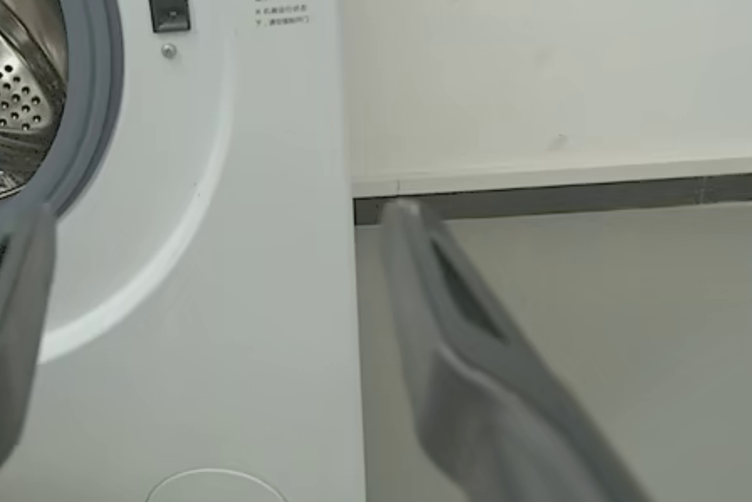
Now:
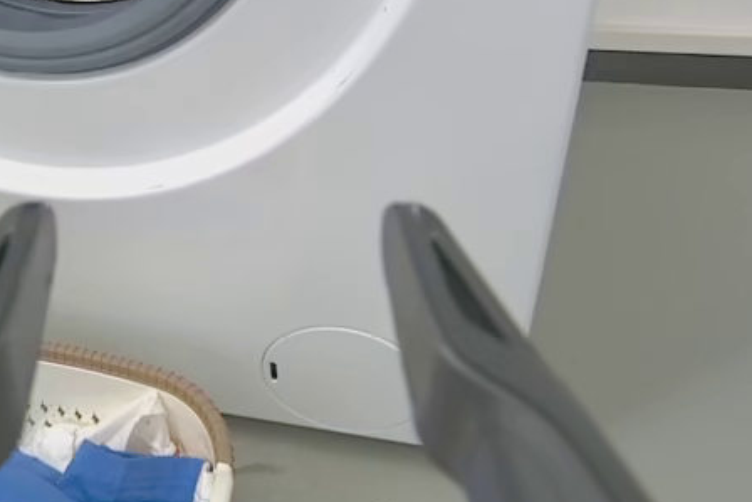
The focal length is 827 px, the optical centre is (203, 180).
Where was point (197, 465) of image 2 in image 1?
out of view
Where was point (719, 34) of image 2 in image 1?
[519, 170]
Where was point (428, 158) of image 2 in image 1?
[253, 315]
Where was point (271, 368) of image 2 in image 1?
out of view
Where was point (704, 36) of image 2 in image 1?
[507, 173]
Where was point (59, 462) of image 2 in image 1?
out of view
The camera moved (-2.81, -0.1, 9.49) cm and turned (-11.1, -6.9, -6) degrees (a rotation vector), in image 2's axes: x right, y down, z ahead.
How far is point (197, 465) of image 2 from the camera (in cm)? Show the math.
In image 1: out of view, so can't triangulate
Depth by eye ≈ 49.5 cm
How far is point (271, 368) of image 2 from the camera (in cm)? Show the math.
In image 1: out of view, so can't triangulate
Depth by eye ≈ 58.7 cm
